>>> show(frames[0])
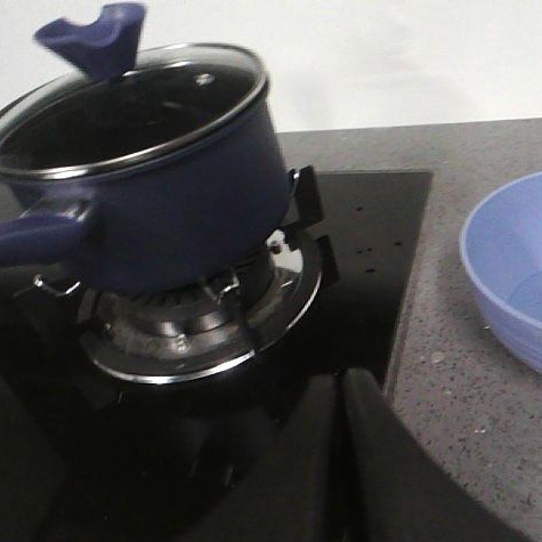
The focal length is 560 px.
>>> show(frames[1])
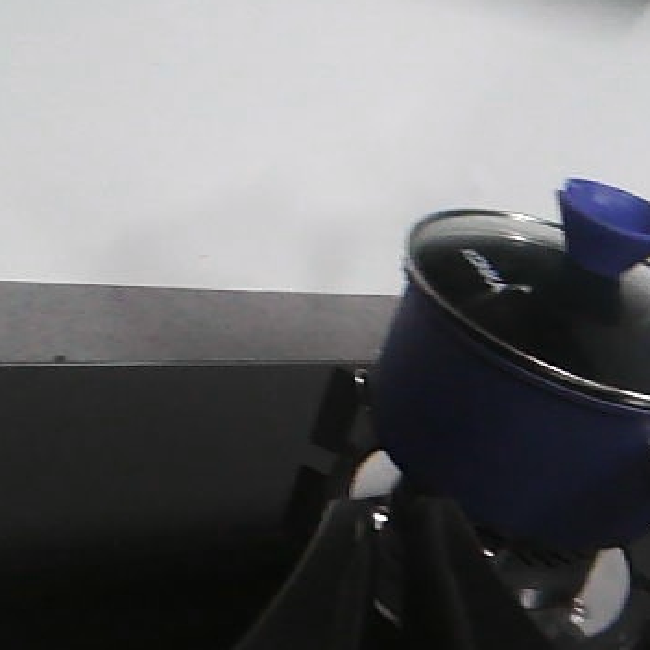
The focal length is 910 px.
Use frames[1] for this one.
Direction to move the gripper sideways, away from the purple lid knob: left.
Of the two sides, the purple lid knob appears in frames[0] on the left.
